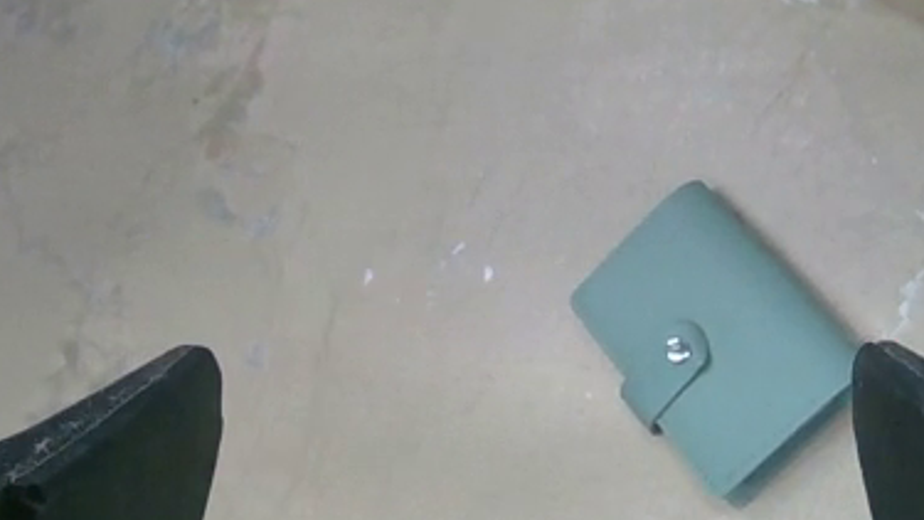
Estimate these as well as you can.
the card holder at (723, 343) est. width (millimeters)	107
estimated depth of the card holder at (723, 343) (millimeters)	405
